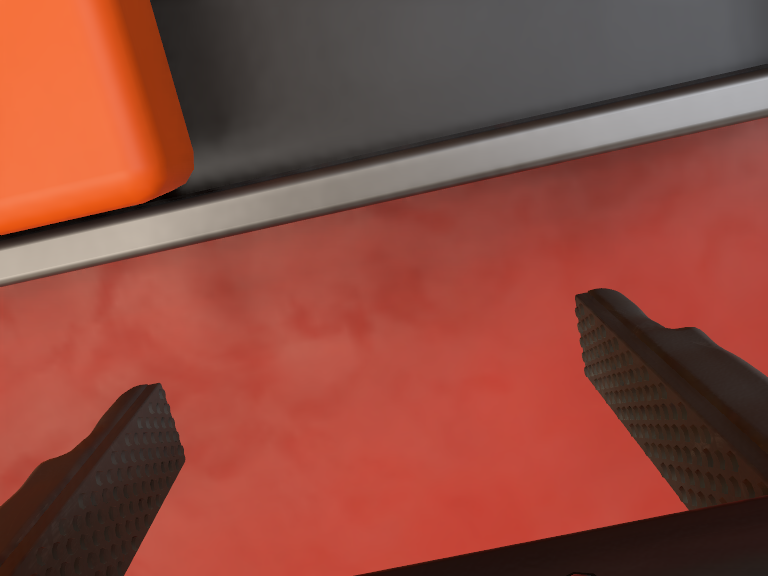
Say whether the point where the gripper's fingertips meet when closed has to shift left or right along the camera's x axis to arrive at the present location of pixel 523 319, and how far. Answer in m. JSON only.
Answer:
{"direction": "right", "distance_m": 0.052}

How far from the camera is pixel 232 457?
0.839 feet

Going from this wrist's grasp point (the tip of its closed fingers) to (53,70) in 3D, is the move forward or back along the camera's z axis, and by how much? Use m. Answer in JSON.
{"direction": "back", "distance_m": 0.048}

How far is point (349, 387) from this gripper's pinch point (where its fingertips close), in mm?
66

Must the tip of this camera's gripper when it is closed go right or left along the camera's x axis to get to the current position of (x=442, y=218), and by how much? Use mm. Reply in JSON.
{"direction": "right", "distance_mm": 22}

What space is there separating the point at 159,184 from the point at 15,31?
0.039 metres

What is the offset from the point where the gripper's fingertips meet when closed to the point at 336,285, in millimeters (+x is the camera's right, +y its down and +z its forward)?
(-14, -25, 55)

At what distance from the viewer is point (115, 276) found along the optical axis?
0.778 feet

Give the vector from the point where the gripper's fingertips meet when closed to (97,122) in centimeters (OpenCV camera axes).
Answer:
(-5.5, -5.8, -4.6)

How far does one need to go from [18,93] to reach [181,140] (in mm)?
36

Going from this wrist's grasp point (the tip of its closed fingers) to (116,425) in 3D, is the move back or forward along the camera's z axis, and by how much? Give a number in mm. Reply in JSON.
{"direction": "back", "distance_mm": 24}

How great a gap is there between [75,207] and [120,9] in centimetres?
4.2

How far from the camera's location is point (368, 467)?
0.844 feet

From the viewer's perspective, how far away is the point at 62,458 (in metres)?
0.146

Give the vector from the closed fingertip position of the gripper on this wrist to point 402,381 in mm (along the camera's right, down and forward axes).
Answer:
(9, 9, 64)

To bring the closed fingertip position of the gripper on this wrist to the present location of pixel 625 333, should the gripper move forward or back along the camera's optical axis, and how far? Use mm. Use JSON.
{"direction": "back", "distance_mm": 38}

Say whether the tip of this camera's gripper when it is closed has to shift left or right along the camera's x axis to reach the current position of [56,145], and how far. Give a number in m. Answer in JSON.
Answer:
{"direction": "left", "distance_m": 0.064}

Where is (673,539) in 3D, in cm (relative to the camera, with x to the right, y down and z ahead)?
(2.8, 2.5, 6.7)

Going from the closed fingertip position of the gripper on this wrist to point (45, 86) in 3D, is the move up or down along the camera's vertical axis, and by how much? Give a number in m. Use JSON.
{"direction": "up", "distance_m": 0.064}

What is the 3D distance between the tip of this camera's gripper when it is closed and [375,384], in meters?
0.065
